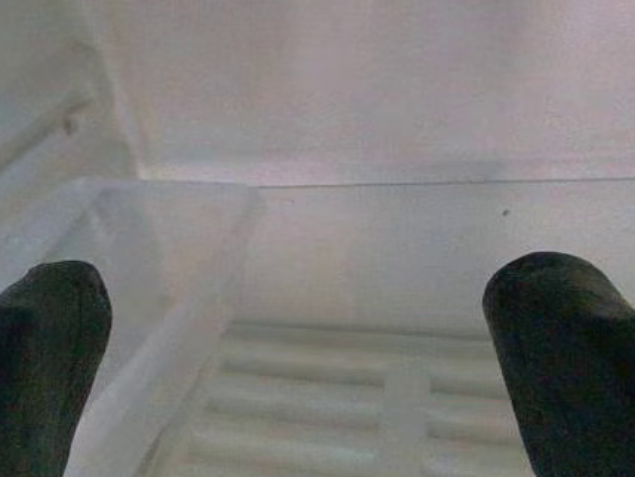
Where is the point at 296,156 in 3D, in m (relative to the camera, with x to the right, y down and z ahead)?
(-0.013, -0.048, 0.354)

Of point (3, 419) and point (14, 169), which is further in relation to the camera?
point (14, 169)

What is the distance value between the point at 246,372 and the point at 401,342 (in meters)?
0.112

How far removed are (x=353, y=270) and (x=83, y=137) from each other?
0.617 feet

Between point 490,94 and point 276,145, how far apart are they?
0.121 meters

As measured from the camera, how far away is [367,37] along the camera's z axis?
0.304m

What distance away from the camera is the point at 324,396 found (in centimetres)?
39.6

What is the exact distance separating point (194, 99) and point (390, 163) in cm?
12.0

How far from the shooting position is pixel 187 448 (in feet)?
1.232

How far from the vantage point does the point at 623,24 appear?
278 millimetres

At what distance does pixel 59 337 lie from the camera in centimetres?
7.7

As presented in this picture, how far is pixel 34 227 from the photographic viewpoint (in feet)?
0.907

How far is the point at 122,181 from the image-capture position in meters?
0.345

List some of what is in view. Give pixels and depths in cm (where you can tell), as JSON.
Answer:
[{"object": "clear plastic tray", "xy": [157, 259]}, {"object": "white slatted shelf", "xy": [378, 452], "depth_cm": 35.7}]

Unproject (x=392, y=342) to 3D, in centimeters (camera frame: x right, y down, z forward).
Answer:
(5.2, 7.3, 42.3)

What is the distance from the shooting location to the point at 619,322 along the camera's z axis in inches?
3.04

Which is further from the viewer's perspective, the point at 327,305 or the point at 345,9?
the point at 327,305

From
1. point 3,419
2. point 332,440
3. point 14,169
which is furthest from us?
point 332,440
